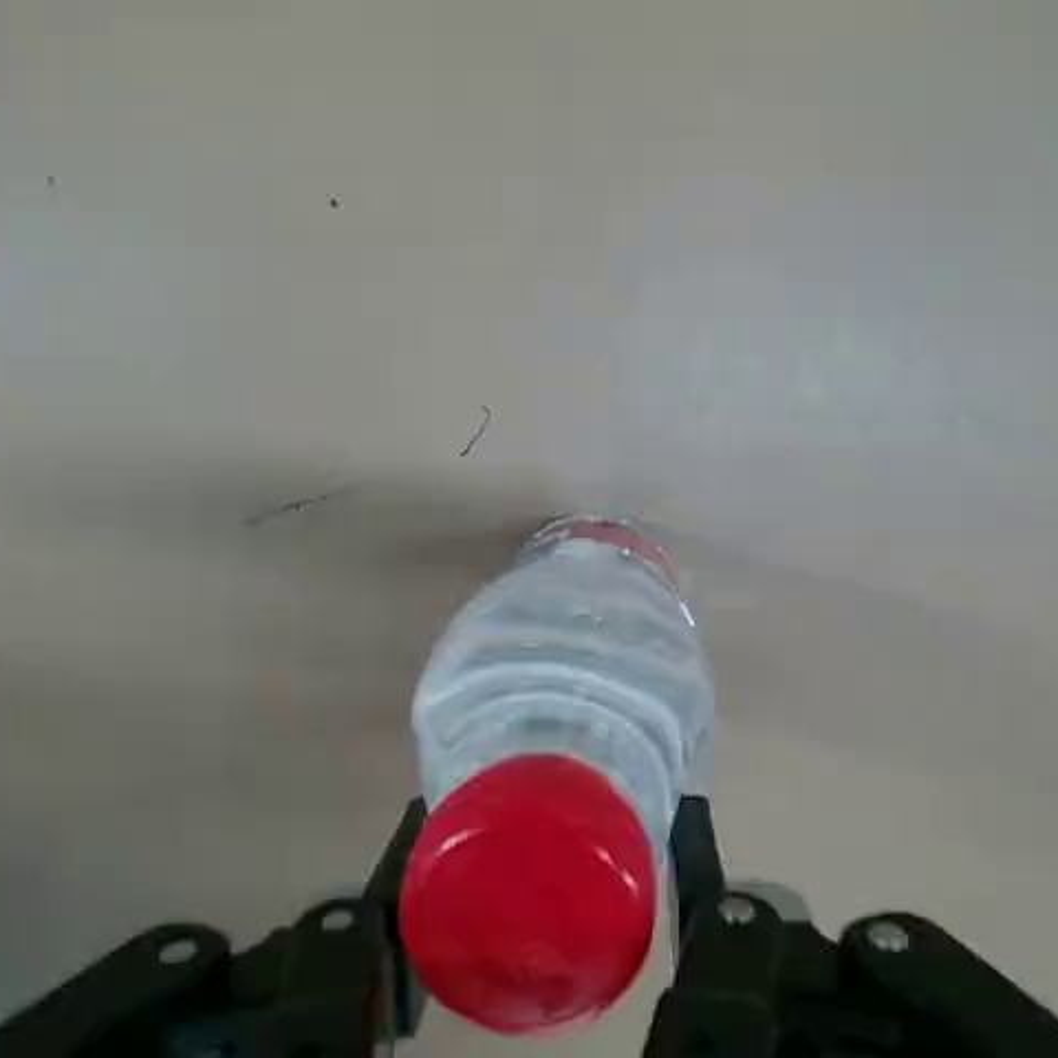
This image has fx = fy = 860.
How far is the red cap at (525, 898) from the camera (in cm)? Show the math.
Real size ≈ 3.5 cm
Opposite edges: (411, 956), (646, 838)
Size in pixels = √((646 - 411)² + (956 - 838)²) = 263 px
Depth = focal length × real size / size in pixels = 860 × 3.5 / 263 = 11.4 cm
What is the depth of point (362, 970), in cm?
10.1
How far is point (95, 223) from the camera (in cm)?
30.4
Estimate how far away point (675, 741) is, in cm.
16.6
